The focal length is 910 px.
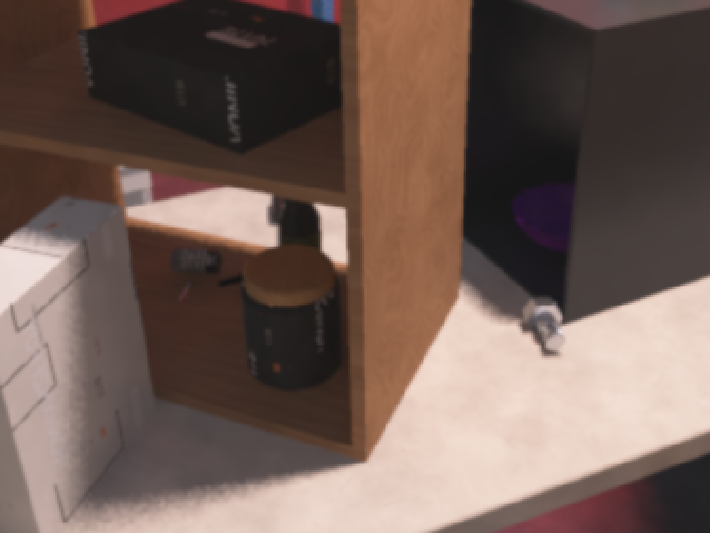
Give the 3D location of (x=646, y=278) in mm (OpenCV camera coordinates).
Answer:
(298, 12, 941)

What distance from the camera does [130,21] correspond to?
782 millimetres

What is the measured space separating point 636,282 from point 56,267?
0.581 meters

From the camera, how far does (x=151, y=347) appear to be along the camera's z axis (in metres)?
0.882

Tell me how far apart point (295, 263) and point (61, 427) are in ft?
0.784

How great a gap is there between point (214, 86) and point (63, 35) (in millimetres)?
335

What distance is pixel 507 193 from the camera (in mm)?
1127

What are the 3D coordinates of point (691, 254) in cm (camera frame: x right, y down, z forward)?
(35.0, -1.4, 95.5)

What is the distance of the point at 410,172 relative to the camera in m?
0.724

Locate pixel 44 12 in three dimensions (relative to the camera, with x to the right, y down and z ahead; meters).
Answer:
(-0.314, -0.257, 0.891)

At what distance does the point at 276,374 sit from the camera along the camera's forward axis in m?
0.809

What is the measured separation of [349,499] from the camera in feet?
2.409

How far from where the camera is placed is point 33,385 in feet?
2.109

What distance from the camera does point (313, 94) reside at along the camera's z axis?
73.2 centimetres

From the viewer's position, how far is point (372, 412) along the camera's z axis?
0.754 m
